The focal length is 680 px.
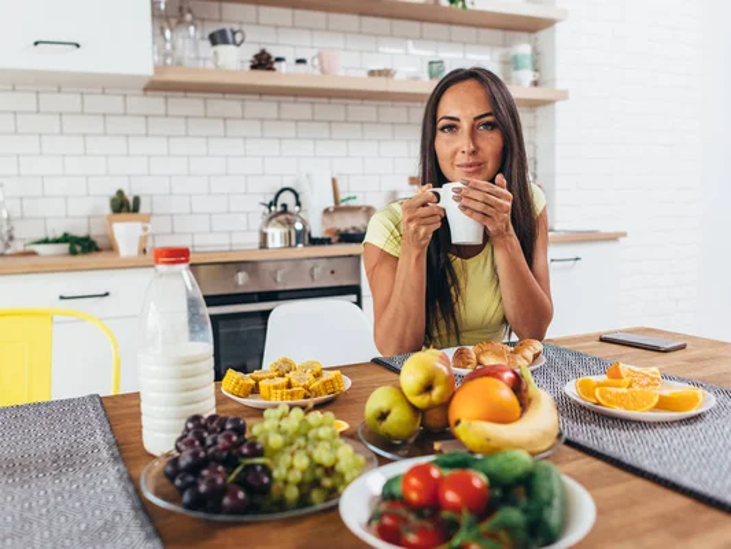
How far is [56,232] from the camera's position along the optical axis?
321 centimetres

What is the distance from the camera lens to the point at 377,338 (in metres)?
1.85

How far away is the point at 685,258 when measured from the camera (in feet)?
15.2

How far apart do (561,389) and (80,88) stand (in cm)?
283

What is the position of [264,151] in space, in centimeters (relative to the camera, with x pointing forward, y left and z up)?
(359, 54, 65)

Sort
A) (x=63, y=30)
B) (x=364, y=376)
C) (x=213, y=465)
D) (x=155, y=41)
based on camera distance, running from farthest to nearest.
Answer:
(x=155, y=41) → (x=63, y=30) → (x=364, y=376) → (x=213, y=465)

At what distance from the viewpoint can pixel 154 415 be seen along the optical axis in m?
0.99

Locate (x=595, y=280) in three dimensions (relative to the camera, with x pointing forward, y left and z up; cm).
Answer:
(373, -126, -3)

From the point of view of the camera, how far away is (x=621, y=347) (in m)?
1.64

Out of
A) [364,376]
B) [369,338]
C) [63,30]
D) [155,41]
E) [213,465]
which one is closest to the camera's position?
[213,465]

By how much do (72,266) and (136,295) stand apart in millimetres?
267

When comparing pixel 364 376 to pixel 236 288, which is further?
pixel 236 288

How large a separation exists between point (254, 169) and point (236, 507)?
2982 mm

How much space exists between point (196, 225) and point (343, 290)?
893 millimetres

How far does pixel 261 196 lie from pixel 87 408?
8.11 feet

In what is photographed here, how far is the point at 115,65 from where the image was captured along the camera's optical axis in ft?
9.36

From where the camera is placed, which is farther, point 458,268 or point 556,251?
point 556,251

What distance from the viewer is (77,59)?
2.80 metres

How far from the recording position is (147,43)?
9.48 feet

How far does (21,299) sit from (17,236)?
69 cm

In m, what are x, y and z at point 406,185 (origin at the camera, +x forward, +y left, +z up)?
(3.95, -0.24, 0.51)

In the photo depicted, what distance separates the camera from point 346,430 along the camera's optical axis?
1.05 meters

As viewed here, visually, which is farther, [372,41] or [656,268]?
[656,268]
